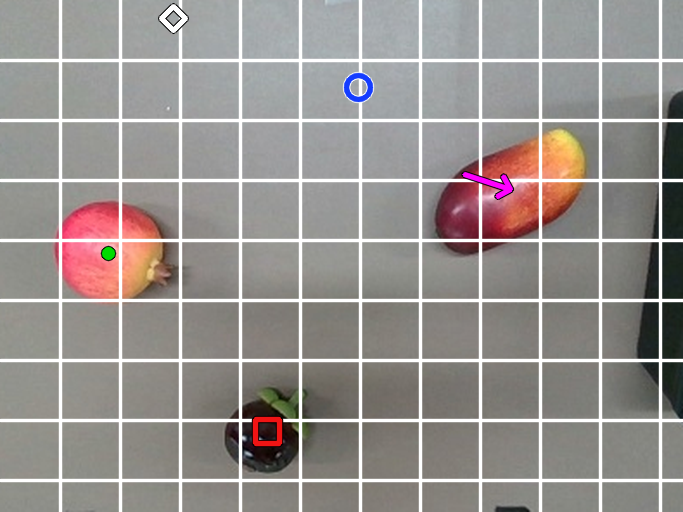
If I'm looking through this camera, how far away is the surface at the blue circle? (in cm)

51.7 cm or so.

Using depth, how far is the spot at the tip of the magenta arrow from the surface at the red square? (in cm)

roughly 25.7 cm

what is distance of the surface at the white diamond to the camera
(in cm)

51.3 cm or so.

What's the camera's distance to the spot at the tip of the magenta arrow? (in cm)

I'd say 47.0 cm.

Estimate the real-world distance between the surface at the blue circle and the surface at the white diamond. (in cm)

Roughly 15.0 cm.

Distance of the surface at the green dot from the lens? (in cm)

The depth is 48.1 cm.

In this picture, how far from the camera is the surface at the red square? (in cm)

Maybe 51.4 cm.

